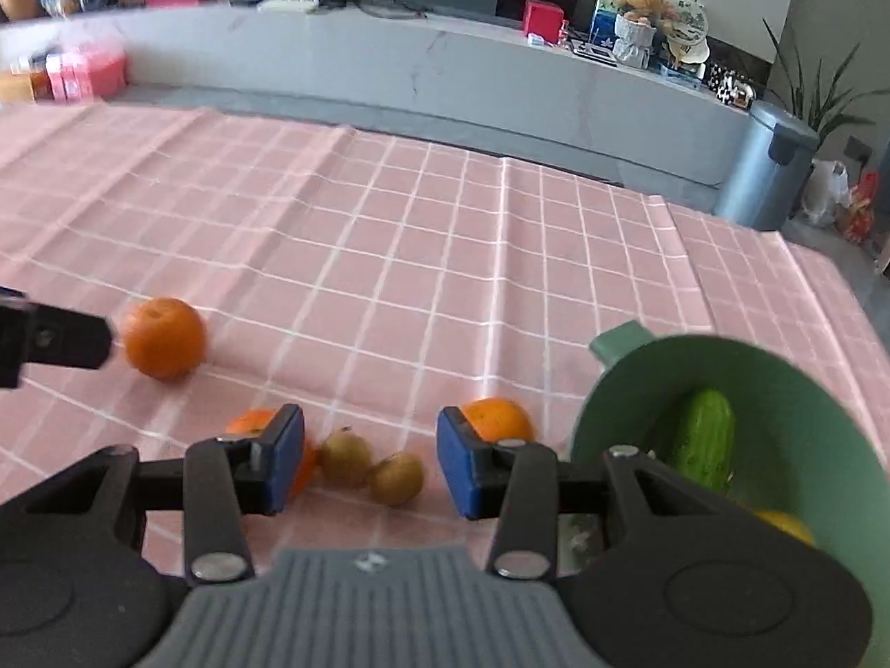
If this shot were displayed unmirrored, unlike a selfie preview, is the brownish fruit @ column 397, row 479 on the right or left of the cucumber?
left
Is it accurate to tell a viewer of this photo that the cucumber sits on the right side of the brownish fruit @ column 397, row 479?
yes
